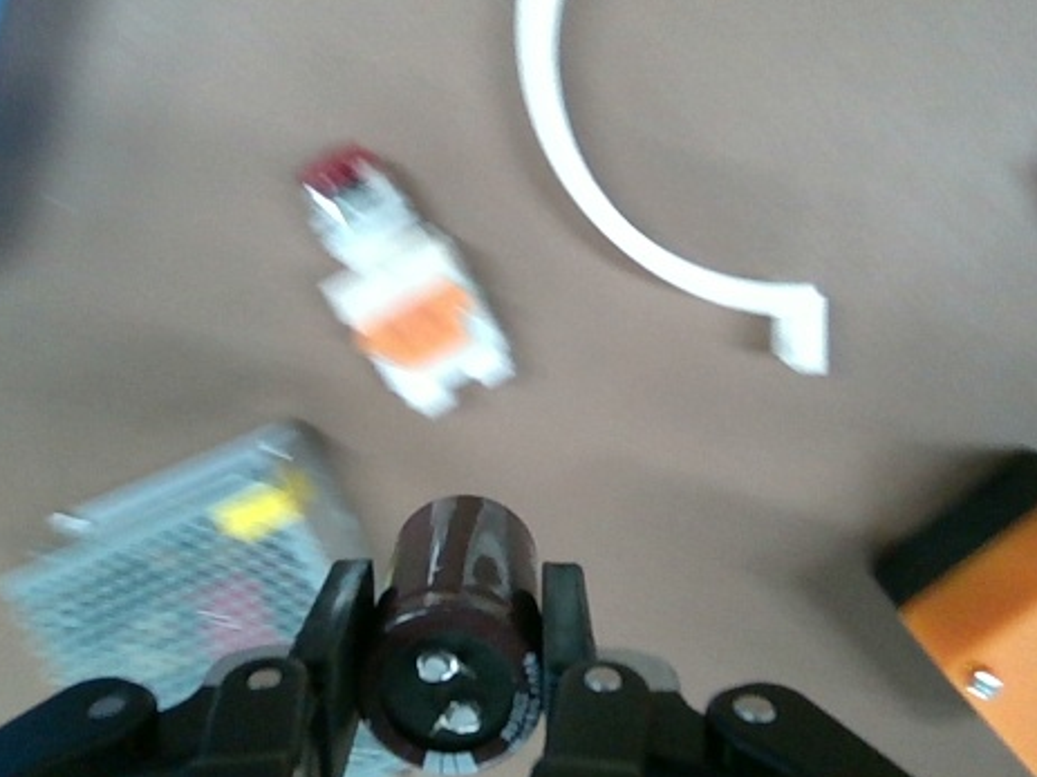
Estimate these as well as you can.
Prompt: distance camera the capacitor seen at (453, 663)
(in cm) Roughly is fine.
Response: Approximately 13cm.

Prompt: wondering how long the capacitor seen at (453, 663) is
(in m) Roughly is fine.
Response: Estimated 0.05m.

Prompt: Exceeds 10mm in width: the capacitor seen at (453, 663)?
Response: Yes.

